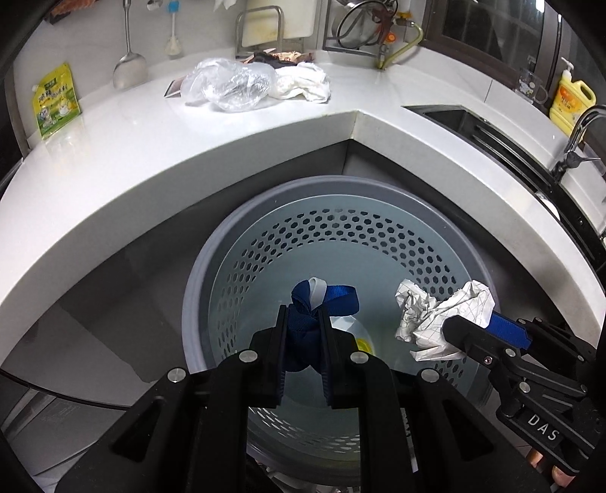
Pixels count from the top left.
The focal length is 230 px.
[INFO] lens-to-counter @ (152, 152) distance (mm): 129
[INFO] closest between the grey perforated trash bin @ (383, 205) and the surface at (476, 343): surface at (476, 343)
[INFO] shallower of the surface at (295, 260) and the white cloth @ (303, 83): white cloth @ (303, 83)
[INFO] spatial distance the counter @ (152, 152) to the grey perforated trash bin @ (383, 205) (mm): 226
